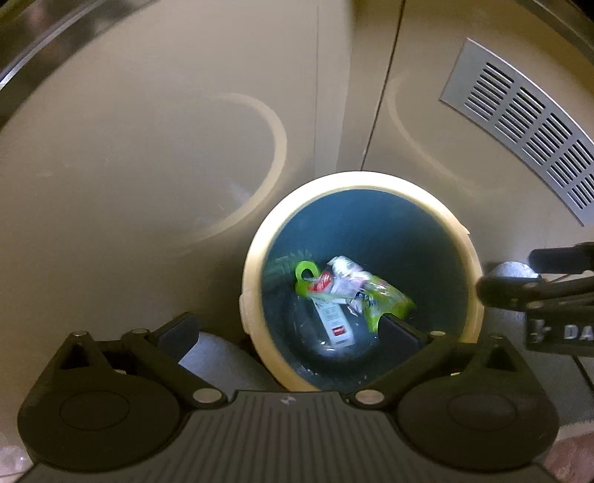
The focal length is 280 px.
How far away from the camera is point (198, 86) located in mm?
134

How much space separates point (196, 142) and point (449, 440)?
190 mm

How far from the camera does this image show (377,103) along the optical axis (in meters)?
0.297

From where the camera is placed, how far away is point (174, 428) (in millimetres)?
46

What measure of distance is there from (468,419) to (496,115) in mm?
271

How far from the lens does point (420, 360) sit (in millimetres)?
75

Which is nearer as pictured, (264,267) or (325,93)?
(325,93)

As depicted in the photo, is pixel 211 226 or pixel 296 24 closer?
pixel 296 24

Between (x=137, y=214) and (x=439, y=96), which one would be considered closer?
(x=137, y=214)

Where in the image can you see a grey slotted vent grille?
(519, 122)

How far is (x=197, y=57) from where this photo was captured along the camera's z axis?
0.118 metres

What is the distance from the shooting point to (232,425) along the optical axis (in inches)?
1.94

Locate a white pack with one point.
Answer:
(334, 323)

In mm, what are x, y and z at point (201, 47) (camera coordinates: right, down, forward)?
(-48, -107, 115)

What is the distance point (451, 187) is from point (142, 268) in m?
0.367

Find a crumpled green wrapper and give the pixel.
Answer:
(375,297)

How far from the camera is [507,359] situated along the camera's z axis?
0.069 m

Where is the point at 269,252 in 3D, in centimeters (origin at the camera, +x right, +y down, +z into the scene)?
(-2.5, 0.6, 32.8)

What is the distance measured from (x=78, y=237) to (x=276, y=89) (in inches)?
7.01

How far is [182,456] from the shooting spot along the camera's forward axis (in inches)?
1.51
